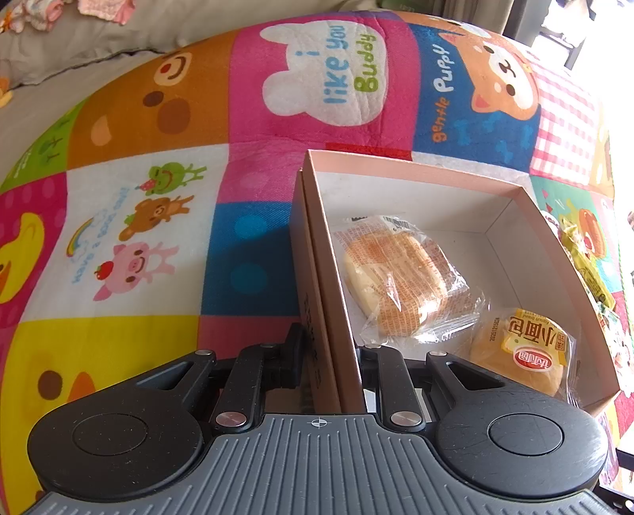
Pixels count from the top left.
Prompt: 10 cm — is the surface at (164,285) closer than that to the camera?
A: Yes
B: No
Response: B

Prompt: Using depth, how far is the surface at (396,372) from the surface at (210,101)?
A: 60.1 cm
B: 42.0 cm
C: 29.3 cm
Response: C

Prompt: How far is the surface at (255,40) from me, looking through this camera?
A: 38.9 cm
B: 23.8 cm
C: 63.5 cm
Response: B

